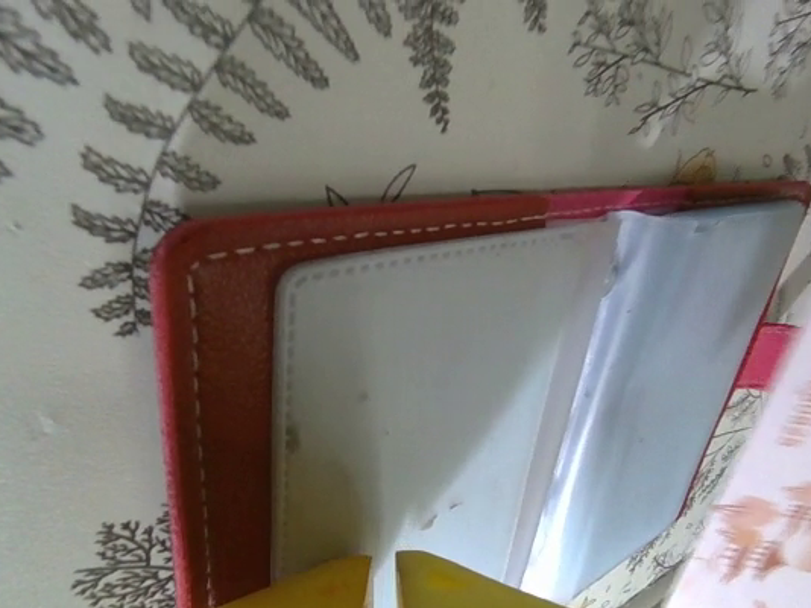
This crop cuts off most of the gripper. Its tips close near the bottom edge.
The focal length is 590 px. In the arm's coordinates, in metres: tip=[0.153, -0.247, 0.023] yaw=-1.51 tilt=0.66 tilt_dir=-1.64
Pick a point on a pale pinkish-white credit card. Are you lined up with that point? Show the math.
Pale pinkish-white credit card: pixel (769, 573)
Where the gripper would land if lowered vertically: (345, 541)
Error right in the picture ≈ 0.071 m
Error up in the picture ≈ -0.018 m
Picture right, in the arm's axes = (cos(yaw), sin(yaw)) = (cos(-1.51), sin(-1.51)) = (0.061, -0.998)
Picture up, in the arm's axes = (-sin(yaw), cos(yaw)) = (0.998, 0.061)
Move = error right × picture right + error up × picture up = 0.071 × (0.061, -0.998) + (-0.018) × (0.998, 0.061) = (-0.014, -0.072) m
New position = tip + move = (0.153, -0.247) + (-0.014, -0.072) = (0.139, -0.319) m
Length of the move = √((-0.014)² + (-0.072)²) = 0.073 m
Lined up (within 0.02 m)? 0.073 ≥ 0.02, so no
